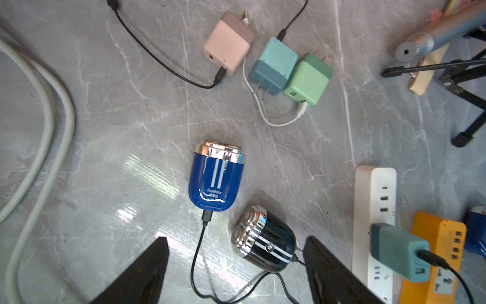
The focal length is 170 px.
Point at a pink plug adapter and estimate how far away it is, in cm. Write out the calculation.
Location: (230, 40)
Edges: (211, 32), (246, 54)
Size in the image = √((246 - 211)² + (54 - 32)²) = 41 px
True size ≈ 4.2 cm
Depth = focal length × true size / size in the image = 170 × 4.2 / 41 = 17.4 cm
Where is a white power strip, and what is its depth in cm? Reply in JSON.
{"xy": [375, 181], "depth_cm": 21.9}
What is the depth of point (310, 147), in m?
0.230
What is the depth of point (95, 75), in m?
0.185
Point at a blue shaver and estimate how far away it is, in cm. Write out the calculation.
Location: (216, 171)
Edges: (191, 172), (240, 181)
Size in the image = √((240 - 191)² + (181 - 172)²) = 50 px
True size ≈ 5.3 cm
Depth = focal length × true size / size in the image = 170 × 5.3 / 50 = 18.0 cm
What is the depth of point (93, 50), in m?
0.184
